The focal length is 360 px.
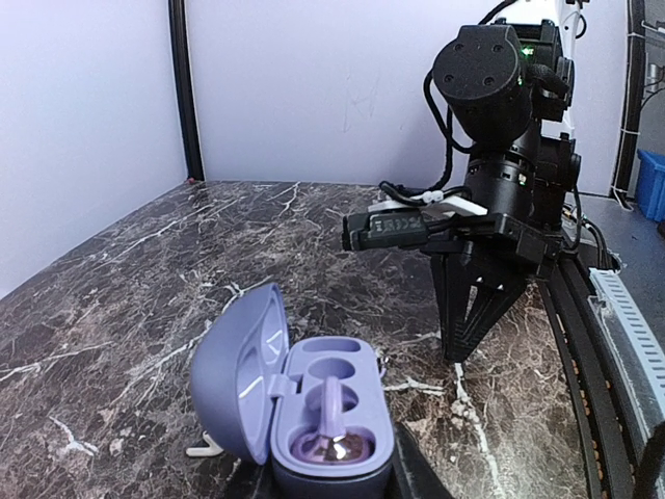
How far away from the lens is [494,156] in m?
0.233

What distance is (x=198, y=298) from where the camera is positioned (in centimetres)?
38.0

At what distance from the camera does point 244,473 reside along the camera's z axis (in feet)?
0.218

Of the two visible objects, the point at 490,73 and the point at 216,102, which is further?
the point at 216,102

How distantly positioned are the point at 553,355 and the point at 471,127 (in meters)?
0.212

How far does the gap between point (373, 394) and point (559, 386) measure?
24.6 centimetres

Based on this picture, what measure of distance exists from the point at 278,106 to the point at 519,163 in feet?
2.078

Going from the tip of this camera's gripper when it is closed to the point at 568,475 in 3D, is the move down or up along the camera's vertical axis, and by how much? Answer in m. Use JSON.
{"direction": "down", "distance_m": 0.095}

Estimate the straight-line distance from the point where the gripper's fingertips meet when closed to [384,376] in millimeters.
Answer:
189

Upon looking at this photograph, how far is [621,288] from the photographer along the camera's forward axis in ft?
1.075

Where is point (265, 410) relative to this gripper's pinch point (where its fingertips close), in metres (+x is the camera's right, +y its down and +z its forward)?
(-0.016, -0.017, -0.016)

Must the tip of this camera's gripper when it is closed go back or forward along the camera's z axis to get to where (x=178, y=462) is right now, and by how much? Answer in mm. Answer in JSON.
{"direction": "forward", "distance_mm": 110}

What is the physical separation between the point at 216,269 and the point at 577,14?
1.885 feet

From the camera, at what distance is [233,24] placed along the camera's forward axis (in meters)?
0.683

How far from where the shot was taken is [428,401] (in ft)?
0.799

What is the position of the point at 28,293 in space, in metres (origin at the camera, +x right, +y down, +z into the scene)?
(-0.430, 0.062, 0.393)

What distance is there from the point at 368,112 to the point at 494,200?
1.756 ft

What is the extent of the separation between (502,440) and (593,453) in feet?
0.247

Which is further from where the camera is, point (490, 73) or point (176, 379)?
point (176, 379)

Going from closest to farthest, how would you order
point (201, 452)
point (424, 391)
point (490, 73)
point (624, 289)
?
point (490, 73) → point (201, 452) → point (424, 391) → point (624, 289)

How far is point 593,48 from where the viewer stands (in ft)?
1.578

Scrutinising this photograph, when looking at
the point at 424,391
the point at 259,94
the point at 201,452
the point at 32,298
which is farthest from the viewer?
the point at 259,94

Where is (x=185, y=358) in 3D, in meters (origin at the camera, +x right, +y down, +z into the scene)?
(-0.125, 0.097, 0.296)

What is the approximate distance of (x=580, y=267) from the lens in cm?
38.5

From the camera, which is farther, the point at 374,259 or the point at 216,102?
the point at 216,102

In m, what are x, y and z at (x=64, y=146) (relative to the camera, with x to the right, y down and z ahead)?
(-0.465, -0.188, 0.504)

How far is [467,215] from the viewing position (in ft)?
0.735
